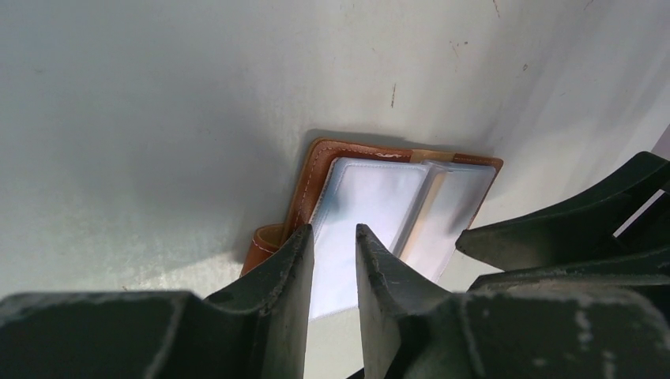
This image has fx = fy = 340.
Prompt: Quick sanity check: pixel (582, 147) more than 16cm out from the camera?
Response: Yes.

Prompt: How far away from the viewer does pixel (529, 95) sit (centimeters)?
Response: 22cm.

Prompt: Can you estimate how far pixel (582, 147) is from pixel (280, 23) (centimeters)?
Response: 35cm.

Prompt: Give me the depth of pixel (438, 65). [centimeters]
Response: 16cm.

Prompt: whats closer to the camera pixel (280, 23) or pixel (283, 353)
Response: Pixel (283, 353).

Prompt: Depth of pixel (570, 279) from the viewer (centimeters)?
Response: 16cm.

